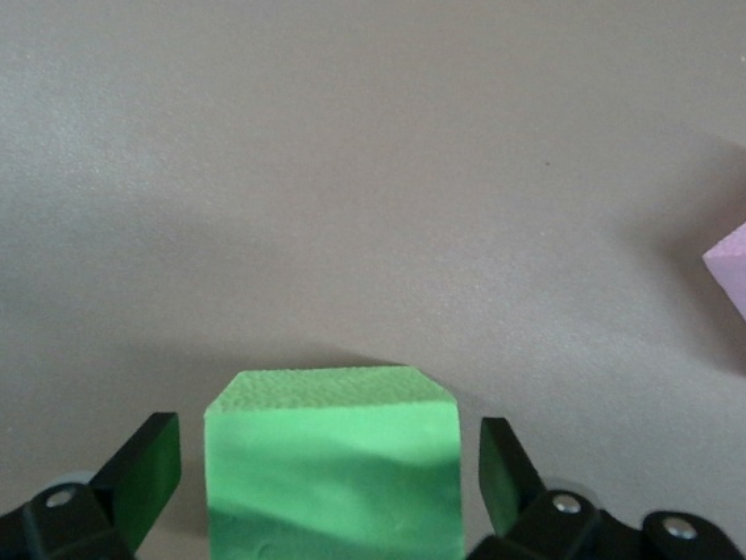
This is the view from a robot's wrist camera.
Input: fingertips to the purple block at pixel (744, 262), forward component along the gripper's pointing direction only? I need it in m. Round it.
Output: 0.02
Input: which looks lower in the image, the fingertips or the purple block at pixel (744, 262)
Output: The fingertips.
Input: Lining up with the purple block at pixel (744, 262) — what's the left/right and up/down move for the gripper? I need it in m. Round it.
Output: right by 0.14, up by 0.06
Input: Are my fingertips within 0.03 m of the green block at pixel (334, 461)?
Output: No.
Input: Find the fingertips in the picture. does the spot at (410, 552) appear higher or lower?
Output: Lower.
